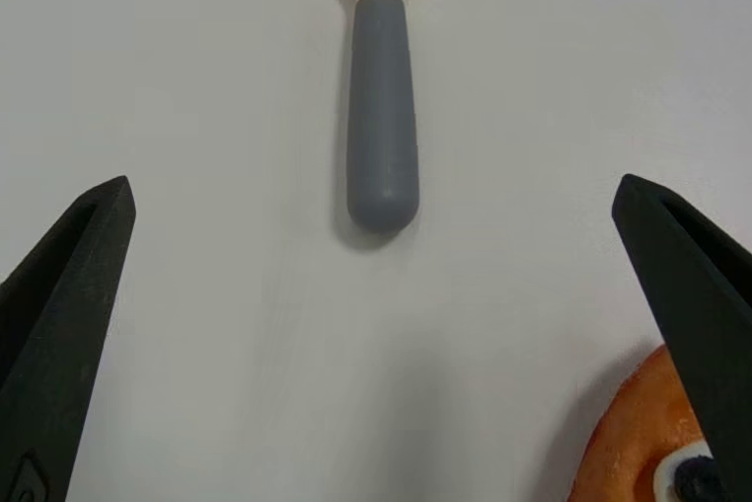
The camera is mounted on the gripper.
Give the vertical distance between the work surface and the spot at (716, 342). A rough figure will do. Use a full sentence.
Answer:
The spot at (716, 342) is 0.12m above the work surface.
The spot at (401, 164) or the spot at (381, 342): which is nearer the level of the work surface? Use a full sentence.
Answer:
Of the spot at (401, 164) and the spot at (381, 342), the spot at (381, 342) is lower.
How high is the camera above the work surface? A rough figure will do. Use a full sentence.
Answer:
The camera is 0.21m above the work surface.
